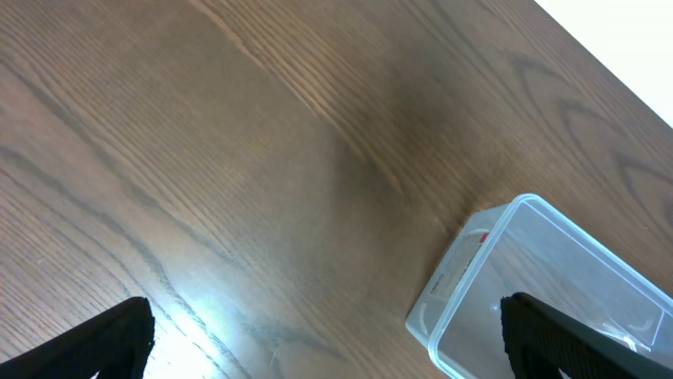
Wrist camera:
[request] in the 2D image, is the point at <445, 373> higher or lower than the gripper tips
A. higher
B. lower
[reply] B. lower
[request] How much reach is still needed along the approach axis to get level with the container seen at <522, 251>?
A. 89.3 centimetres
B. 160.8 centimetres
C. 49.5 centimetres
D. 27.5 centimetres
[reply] D. 27.5 centimetres
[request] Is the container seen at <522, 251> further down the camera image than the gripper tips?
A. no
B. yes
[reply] A. no
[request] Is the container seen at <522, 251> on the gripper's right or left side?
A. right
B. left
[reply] A. right
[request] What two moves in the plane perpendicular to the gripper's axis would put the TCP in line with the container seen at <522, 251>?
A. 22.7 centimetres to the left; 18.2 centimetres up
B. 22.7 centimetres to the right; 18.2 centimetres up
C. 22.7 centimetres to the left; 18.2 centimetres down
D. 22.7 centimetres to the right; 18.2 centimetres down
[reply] D. 22.7 centimetres to the right; 18.2 centimetres down
